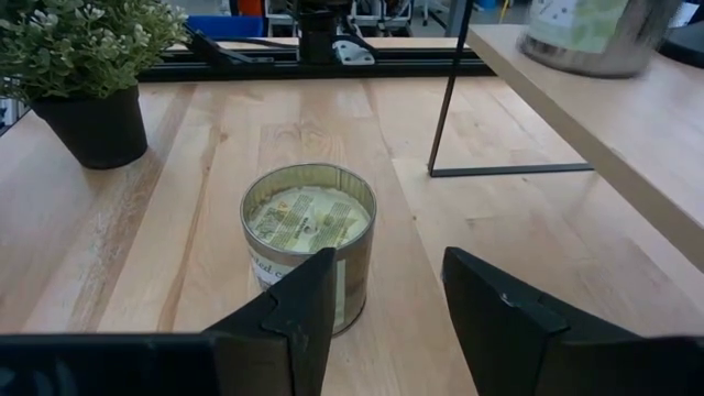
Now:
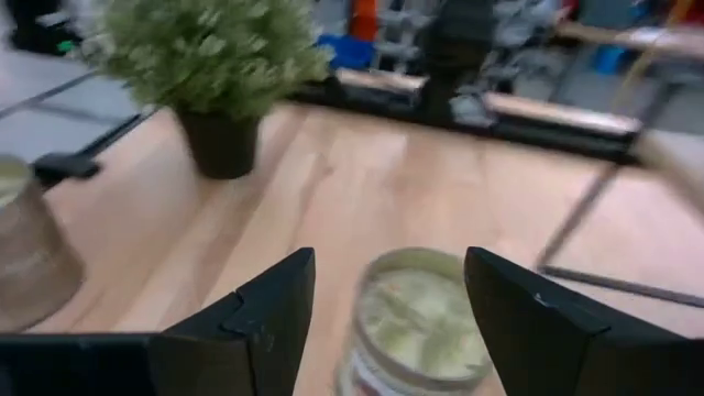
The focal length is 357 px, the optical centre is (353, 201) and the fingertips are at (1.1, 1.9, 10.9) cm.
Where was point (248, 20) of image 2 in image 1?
out of view
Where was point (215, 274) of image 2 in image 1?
[123, 252]
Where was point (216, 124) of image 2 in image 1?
[85, 107]
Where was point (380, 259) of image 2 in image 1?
[262, 182]
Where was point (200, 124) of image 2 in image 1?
[64, 111]
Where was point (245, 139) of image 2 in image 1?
[127, 117]
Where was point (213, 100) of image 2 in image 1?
[69, 81]
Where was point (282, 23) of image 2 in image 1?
out of view
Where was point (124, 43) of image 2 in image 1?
out of view
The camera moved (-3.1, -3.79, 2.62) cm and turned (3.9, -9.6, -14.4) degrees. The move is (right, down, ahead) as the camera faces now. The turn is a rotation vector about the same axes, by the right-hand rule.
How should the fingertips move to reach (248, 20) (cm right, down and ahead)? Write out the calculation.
In image 1: out of view, so can't triangulate
Estimated depth ≈ 25.1 cm
Right of the camera = (x - centre x) · depth / focal length = (248 - 353) · 25.1 / 357 = -7.4 cm
Down from the camera = (y - centre y) · depth / focal length = (20 - 201) · 25.1 / 357 = -12.7 cm
From the fingertips = (right, down, depth) - fingertips = (-7.4, -12.7, 25.1) - (1.1, 1.9, 10.9) = (-8.5, -14.6, 14.2) cm
If I closed now, would that point be between the fingertips? no
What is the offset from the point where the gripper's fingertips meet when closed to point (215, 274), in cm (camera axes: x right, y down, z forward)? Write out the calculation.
In image 1: (123, 252)
Lens distortion: small
Corrected for the turn = (123, 252) rotated by (-3.9, 9.6, 14.4) degrees = (191, 224)
Parallax in y = 224 - 274 = -50 px
Pixels from centre = 224 - 201 = 23 px
Depth = (focal length · move down - pixels from centre · move ahead) / parallax = (357 · (-3.79) - 23 · 2.62) / (-50) = (-1353.03 - 60.26) / (-50) = -1413.29 / (-50) = 28.3 cm
Right of the camera = (x - centre x) · depth / focal length = (215 - 353) · 28.3 / 357 = -10.9 cm
Down from the camera = (y - centre y) · depth / focal length = (274 - 201) · 28.3 / 357 = 5.8 cm
From the fingertips = (right, down, depth) - fingertips = (-10.9, 5.8, 28.3) - (1.1, 1.9, 10.9) = (-12.0, 3.9, 17.4) cm
If I closed now, would that point be between the fingertips? no
